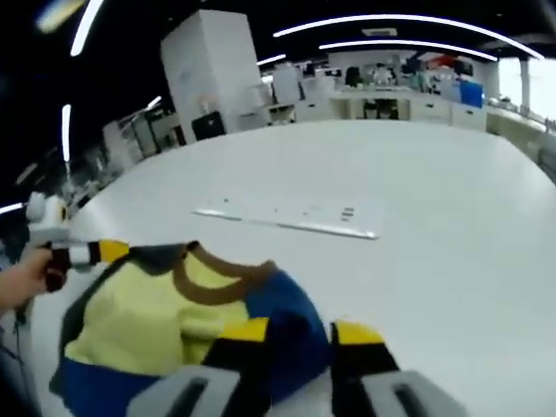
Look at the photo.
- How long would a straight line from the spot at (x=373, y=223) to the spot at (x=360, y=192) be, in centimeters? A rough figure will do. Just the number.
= 7
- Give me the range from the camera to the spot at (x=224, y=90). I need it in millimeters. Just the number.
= 2484
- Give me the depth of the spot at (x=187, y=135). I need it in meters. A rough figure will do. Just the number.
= 3.04
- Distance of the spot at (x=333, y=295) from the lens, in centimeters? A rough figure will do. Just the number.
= 16
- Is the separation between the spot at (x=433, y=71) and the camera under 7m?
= yes
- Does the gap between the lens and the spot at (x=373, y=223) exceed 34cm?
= no
